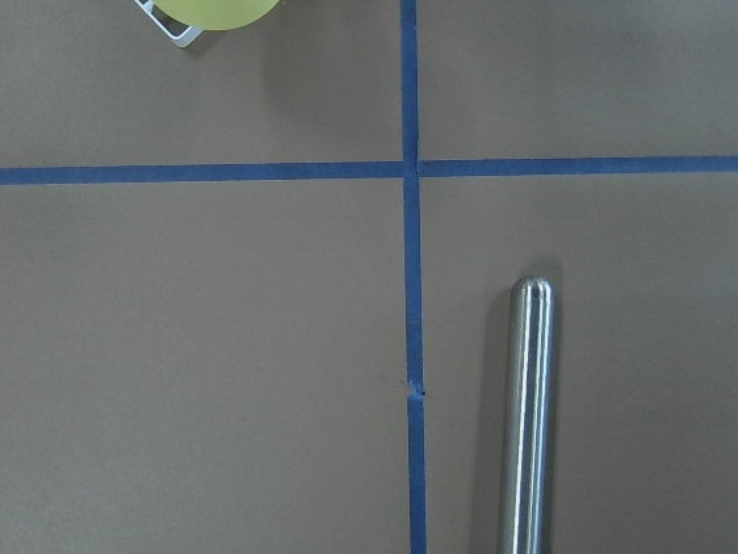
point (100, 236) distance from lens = 36 centimetres
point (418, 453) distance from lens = 37 centimetres
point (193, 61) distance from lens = 36 centimetres
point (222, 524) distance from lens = 37 centimetres
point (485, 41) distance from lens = 37 centimetres
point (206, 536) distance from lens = 37 centimetres
